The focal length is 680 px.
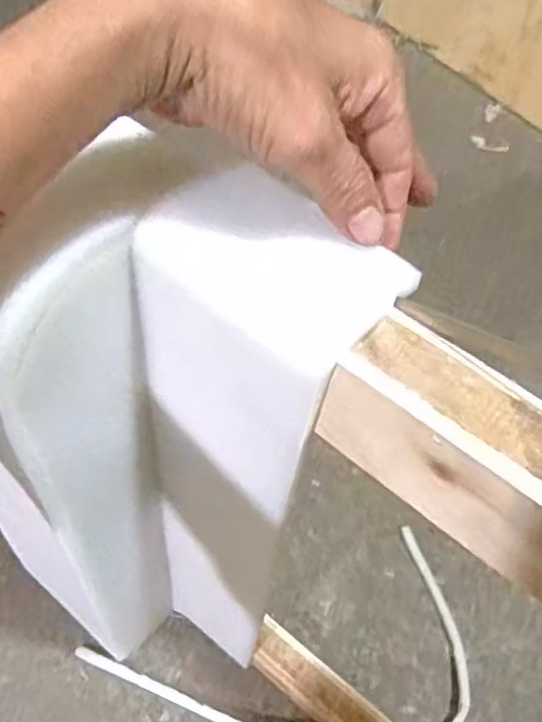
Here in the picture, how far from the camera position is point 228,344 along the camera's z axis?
0.995 feet

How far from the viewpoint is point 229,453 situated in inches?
14.40

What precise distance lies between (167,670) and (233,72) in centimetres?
63.8

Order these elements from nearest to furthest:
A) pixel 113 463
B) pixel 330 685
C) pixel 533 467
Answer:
pixel 533 467
pixel 113 463
pixel 330 685

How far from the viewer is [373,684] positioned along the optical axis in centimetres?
70.4

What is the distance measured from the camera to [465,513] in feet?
0.854

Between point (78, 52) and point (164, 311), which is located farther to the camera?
point (164, 311)

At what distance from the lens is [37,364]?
29.2cm

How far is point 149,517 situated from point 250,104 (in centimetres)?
35.1

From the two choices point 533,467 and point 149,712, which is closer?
point 533,467

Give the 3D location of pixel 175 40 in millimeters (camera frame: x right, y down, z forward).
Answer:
(-30, -101, 222)

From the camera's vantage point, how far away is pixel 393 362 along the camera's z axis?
10.35 inches

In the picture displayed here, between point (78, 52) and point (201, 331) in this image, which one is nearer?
point (78, 52)

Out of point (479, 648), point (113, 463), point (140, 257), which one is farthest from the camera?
point (479, 648)

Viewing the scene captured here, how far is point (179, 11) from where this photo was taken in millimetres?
218

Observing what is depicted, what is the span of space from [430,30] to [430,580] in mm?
1156

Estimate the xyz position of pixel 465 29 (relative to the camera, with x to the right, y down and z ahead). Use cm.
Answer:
(38.1, -64.4, 139.1)

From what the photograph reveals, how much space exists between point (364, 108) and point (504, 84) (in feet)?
4.086

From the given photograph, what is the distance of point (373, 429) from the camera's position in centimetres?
27.6

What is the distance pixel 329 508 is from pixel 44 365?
1.875 feet

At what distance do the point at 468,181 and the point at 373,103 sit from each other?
3.277 ft

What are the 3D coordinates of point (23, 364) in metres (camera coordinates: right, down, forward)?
(-0.105, 0.002, 0.284)

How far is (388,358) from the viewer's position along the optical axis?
0.264 m
